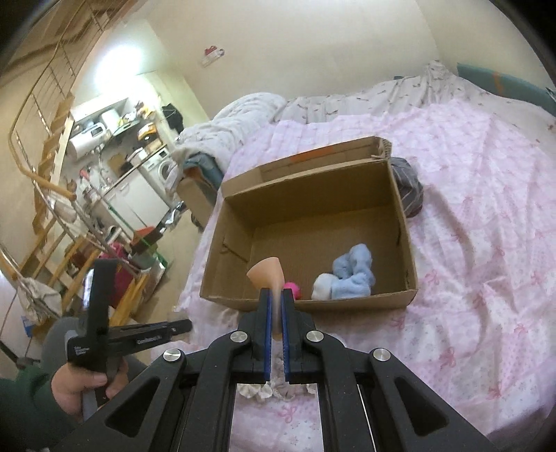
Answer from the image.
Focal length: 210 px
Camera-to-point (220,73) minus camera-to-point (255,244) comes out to 93 cm.
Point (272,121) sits 96 cm from the camera.
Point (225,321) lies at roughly 35 cm from the camera.
